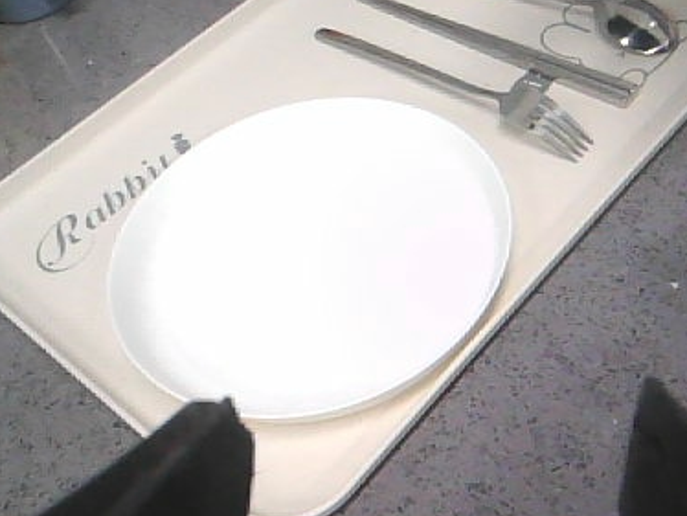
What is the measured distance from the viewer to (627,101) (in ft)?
1.45

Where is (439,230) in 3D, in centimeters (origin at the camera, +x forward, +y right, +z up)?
(41.4, 4.5, 1.3)

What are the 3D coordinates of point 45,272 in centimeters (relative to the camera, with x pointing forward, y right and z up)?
(45.8, -14.4, -0.7)

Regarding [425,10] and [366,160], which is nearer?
[366,160]

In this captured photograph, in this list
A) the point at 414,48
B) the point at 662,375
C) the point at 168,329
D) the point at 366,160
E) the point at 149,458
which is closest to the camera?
the point at 149,458

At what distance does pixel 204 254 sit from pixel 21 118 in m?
0.18

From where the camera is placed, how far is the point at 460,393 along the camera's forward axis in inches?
14.39

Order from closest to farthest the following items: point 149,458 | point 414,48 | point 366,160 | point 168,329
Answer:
point 149,458 < point 168,329 < point 366,160 < point 414,48

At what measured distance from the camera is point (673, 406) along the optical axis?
0.10 m

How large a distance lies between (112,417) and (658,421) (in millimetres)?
325

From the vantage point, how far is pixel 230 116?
0.50 meters

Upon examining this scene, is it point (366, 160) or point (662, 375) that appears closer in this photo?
point (662, 375)

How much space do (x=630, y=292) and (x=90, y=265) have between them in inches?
10.12

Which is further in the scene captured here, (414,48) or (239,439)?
(414,48)

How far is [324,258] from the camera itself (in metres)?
0.42

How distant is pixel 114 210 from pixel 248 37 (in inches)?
5.54

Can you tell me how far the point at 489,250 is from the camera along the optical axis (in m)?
0.39

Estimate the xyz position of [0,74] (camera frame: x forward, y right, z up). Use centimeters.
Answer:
(57.6, -20.6, 11.1)

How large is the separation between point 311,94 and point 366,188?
8.7 cm

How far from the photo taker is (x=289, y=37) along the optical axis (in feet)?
1.76

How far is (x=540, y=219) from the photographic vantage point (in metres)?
0.41

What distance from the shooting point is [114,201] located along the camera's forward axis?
0.48m

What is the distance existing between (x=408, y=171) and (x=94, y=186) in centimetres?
16.9
